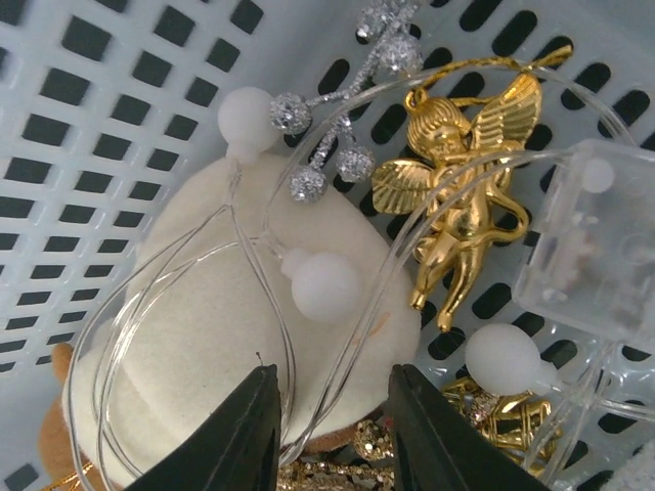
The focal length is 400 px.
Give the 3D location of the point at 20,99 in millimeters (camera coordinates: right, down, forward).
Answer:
(-57, -28, 74)

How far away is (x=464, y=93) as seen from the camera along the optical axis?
0.303 ft

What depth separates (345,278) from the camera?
0.290 ft

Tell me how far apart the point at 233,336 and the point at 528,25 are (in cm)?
9.7

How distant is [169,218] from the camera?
105 mm

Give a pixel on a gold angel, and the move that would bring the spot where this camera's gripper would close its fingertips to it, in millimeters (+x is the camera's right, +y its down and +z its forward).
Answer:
(460, 205), offset (27, -42, -9)

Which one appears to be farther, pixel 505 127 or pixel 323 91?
pixel 323 91

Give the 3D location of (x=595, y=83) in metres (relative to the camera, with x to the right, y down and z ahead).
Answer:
(0.058, -0.035, 0.084)

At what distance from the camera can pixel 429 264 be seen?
3.55 inches

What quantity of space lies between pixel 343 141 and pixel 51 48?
0.062 m

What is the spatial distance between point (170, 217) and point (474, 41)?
86mm

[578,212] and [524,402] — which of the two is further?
[524,402]

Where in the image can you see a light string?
[325,286]

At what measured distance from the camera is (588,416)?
0.294ft

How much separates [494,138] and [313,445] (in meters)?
0.086

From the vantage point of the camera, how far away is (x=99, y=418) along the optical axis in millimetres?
110

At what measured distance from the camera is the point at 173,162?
0.106m

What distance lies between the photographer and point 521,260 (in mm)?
94
